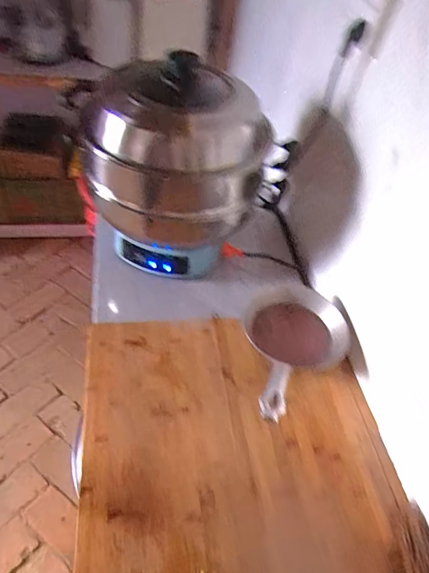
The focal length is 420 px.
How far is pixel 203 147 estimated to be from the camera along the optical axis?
2.392ft

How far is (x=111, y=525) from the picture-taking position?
0.586m

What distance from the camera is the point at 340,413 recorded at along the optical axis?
2.364 ft

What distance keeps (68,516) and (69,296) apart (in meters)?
0.938

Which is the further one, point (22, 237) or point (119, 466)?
point (22, 237)

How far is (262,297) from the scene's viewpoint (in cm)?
85.8

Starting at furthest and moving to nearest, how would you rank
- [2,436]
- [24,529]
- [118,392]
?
[2,436]
[24,529]
[118,392]

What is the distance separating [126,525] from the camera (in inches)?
23.15

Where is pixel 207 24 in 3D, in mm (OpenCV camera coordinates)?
(-17, -636, 1011)

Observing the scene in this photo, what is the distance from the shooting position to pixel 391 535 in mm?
613

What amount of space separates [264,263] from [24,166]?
138.8 centimetres

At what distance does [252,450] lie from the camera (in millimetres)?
677

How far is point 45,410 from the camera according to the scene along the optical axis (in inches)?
58.93

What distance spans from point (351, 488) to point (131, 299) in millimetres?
666

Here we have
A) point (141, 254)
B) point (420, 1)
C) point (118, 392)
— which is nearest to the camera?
point (420, 1)

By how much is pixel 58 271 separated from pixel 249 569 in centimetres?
171.8

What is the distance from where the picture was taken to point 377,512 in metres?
0.634

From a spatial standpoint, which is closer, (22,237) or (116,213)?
(116,213)

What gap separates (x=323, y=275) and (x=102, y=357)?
0.500 m

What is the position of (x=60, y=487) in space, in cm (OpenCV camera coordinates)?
(-49.0, 63.8, 132.4)

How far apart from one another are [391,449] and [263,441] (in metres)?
0.217

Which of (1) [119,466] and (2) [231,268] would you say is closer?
(1) [119,466]

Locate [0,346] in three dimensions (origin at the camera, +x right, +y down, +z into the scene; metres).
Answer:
(-0.846, 0.235, 1.644)
